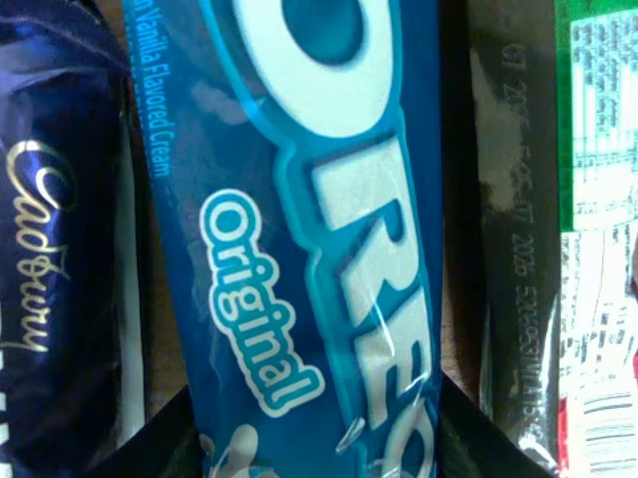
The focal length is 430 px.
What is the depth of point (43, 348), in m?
0.063
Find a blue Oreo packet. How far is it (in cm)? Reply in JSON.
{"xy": [289, 86], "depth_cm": 5.1}
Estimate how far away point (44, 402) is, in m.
0.065
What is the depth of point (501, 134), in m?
0.080
